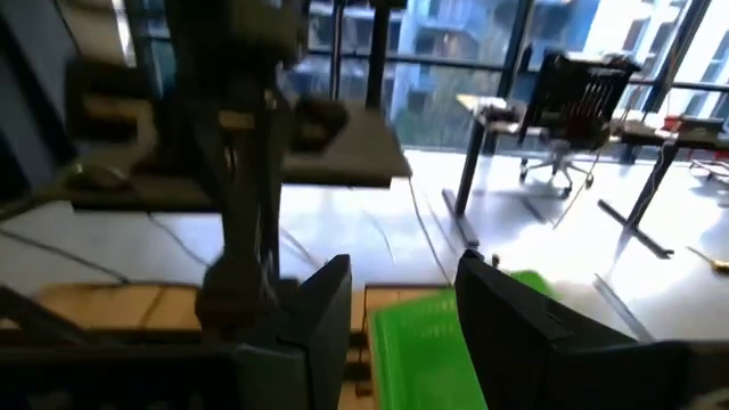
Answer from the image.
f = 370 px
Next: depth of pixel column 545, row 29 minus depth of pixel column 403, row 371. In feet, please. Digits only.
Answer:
10
